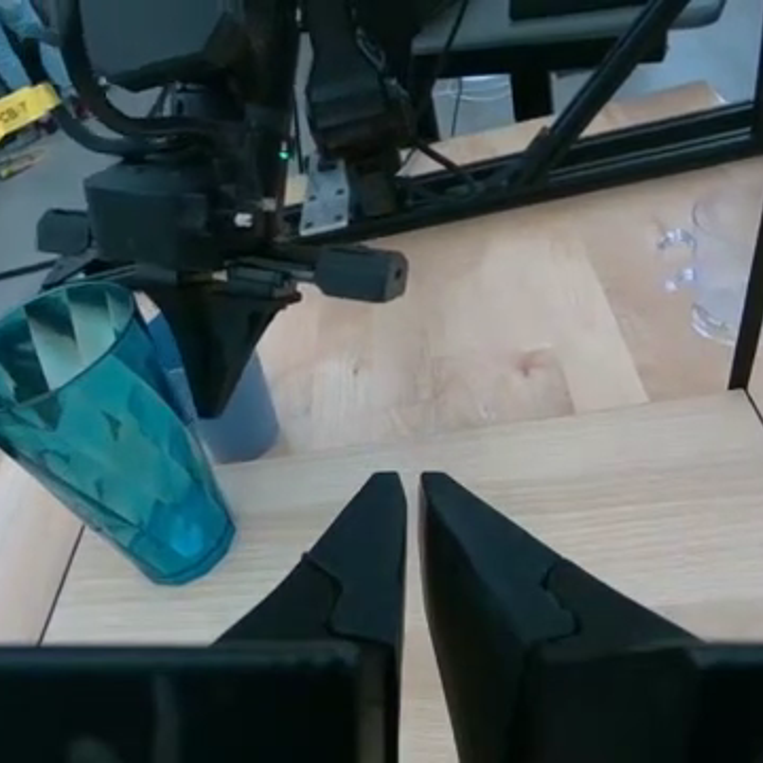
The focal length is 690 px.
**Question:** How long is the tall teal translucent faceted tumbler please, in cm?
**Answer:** 16 cm

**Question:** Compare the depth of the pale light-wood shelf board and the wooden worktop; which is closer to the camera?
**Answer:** the pale light-wood shelf board

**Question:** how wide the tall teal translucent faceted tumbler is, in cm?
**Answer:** 8 cm

